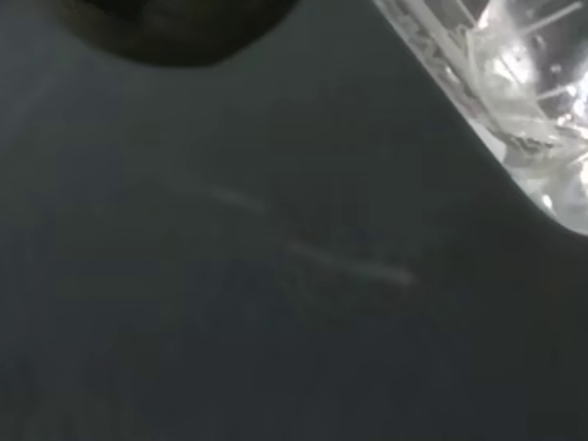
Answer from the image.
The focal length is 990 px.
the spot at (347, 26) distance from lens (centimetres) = 50.6
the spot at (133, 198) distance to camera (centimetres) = 43.9
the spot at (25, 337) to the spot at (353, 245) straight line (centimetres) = 12.7
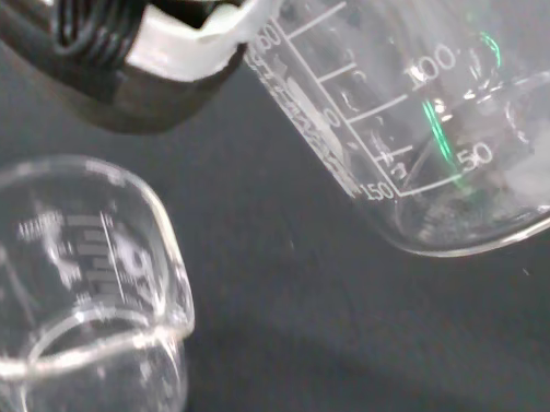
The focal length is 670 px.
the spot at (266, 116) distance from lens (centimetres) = 35.7
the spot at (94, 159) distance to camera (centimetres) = 33.0
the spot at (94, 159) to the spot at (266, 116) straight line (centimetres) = 9.2
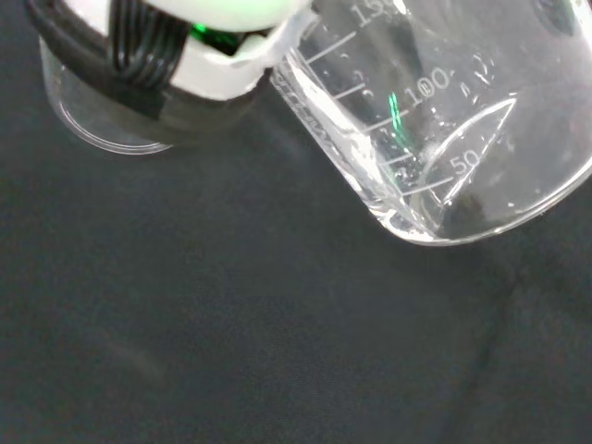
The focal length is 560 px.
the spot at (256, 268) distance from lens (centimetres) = 23.9
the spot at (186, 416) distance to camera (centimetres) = 21.2
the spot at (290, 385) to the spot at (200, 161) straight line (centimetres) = 10.2
